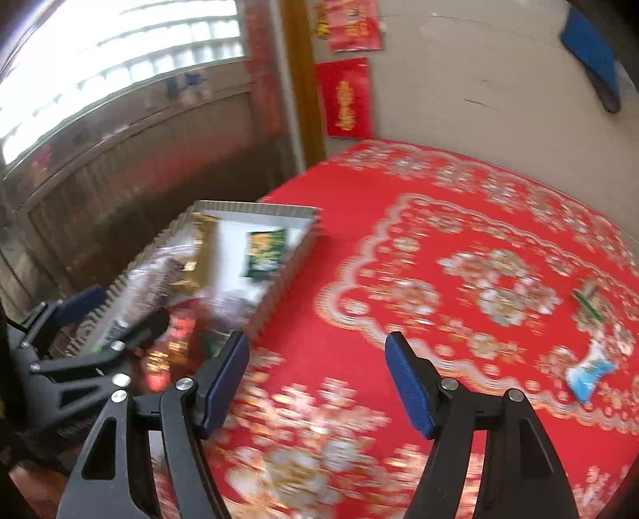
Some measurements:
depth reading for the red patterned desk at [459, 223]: 31.0 centimeters
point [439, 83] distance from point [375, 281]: 56.4 centimeters
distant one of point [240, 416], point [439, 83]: point [439, 83]
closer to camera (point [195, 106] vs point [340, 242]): point [340, 242]
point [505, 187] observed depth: 38.4 centimeters
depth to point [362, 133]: 63.8 centimeters
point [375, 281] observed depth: 25.4 centimeters
